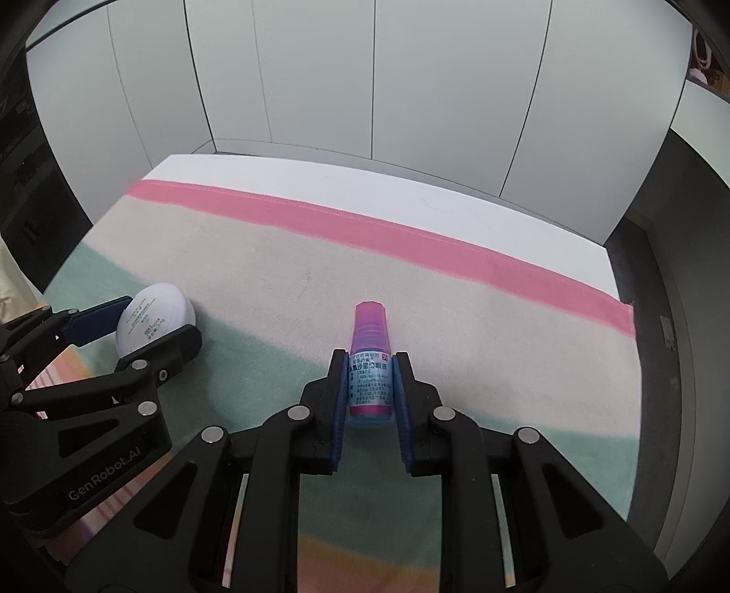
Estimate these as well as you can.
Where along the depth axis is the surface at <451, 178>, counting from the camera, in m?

Somewhere near 0.867 m.

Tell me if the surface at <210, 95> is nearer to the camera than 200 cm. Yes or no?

Yes.

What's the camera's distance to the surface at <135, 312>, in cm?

Somewhere near 11.7 cm.

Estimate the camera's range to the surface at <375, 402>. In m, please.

Maybe 0.099 m.

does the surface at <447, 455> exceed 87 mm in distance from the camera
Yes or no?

No.

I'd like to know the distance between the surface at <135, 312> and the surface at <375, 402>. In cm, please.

My estimate is 13.7 cm.

